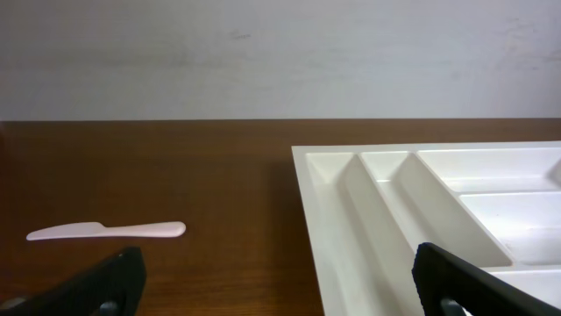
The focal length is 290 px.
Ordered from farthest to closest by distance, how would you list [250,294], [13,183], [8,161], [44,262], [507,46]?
[507,46] > [8,161] > [13,183] > [44,262] > [250,294]

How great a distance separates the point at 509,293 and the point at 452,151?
407 millimetres

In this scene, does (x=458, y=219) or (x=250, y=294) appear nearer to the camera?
(x=250, y=294)

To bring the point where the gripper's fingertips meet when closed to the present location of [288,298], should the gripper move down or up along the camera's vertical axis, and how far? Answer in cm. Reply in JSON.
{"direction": "down", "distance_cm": 9.8}

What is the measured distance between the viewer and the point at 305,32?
53.2 centimetres

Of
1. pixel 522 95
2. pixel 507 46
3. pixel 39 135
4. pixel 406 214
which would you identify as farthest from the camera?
pixel 522 95

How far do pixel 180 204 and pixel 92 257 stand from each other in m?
0.11

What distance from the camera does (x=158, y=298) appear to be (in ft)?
0.86

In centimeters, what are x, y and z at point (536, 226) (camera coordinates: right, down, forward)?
(31.4, 8.3, 34.8)

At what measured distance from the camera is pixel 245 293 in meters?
0.27

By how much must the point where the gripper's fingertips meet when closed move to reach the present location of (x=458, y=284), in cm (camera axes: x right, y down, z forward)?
(4.6, -0.1, -2.3)

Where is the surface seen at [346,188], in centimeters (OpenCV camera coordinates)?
(9.3, 4.2, 40.9)

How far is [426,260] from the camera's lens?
8.8cm

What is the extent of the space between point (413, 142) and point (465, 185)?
13.7 centimetres

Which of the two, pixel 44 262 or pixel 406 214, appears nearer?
pixel 44 262

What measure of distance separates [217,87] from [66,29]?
0.922 feet

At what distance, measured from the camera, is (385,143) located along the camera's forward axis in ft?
1.74

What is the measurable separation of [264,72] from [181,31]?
169mm

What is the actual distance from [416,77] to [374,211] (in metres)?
0.38

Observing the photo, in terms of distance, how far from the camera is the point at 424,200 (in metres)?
0.36

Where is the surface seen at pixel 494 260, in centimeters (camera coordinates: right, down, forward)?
(19.4, 9.2, 25.6)

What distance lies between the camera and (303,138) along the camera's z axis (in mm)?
543

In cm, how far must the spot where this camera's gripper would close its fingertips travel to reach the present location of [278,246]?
23.4

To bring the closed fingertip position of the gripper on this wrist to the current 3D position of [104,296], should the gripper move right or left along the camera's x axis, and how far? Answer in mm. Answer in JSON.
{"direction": "left", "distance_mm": 46}

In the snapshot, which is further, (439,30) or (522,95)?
(522,95)

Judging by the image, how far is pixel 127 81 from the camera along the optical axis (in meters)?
0.56

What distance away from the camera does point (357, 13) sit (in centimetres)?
52.3
